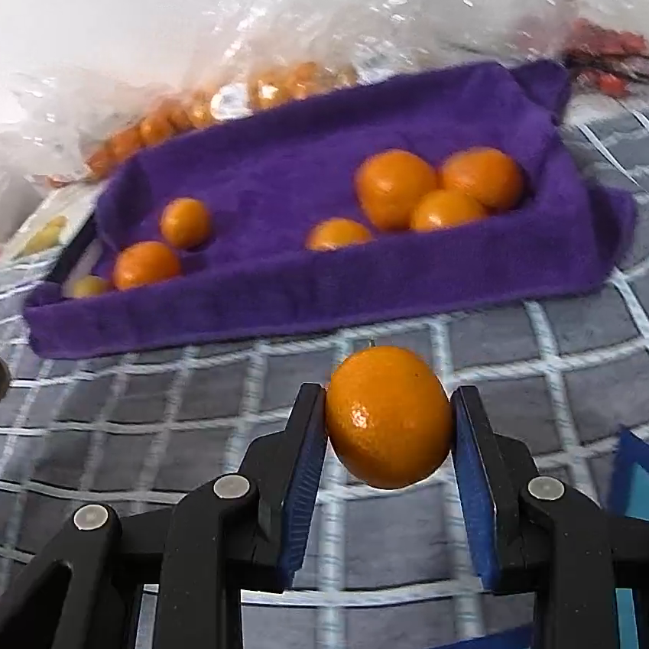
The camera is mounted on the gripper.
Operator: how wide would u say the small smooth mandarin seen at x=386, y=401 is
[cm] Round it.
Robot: 3 centimeters
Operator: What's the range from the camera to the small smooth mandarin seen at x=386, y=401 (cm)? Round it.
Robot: 11 centimeters
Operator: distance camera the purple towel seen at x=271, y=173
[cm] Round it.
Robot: 34 centimeters
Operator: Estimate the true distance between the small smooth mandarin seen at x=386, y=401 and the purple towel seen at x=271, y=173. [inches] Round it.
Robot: 11 inches
